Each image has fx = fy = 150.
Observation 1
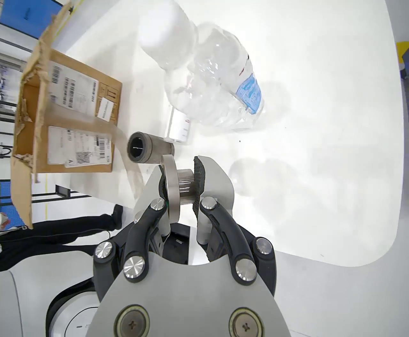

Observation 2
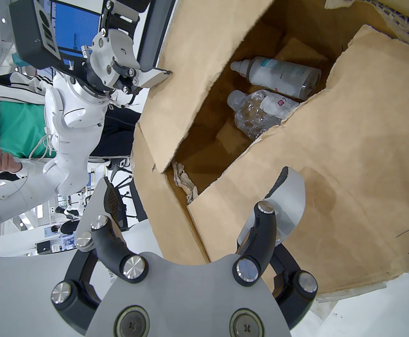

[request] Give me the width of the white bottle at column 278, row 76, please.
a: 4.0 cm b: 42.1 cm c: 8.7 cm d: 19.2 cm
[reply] a
